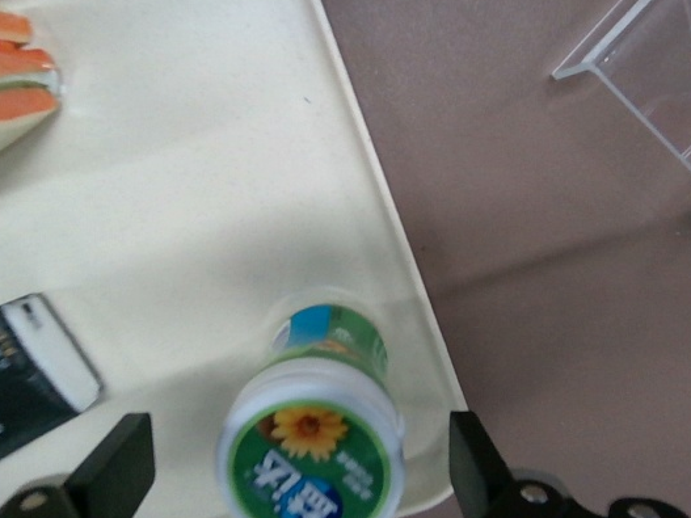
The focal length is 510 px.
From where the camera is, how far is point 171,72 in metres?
0.201

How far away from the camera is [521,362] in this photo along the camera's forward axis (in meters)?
0.221

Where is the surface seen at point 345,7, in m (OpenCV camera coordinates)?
(0.000, -0.099, 0.195)

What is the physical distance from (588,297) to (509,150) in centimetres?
7.1

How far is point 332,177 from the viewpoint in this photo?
20.7cm

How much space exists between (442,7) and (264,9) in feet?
0.229

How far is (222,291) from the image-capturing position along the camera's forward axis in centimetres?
21.8

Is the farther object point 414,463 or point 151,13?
point 414,463

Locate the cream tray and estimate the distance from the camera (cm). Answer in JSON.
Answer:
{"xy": [175, 190], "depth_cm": 21.0}

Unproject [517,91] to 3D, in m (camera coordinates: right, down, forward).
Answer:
(0.068, -0.067, 0.199)

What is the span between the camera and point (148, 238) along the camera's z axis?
21.4cm

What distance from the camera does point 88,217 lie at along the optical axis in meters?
0.213

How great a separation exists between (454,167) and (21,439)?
0.210 m

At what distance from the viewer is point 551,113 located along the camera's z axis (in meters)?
0.200

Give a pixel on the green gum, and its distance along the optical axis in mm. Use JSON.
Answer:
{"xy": [312, 453], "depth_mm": 141}

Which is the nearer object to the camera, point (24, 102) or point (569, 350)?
point (24, 102)

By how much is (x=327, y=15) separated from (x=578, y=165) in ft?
0.386

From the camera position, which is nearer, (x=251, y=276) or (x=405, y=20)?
(x=405, y=20)

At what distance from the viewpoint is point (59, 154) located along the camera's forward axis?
0.683 ft
